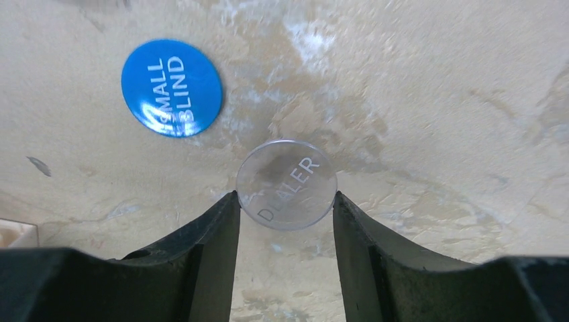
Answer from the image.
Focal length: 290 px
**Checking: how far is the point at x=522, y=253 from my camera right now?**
The point at x=522, y=253 sits about 21.3 cm away.

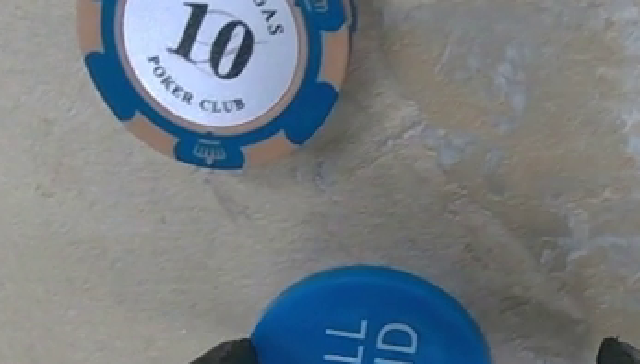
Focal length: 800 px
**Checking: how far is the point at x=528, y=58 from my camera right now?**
The point at x=528, y=58 sits about 13.5 cm away.

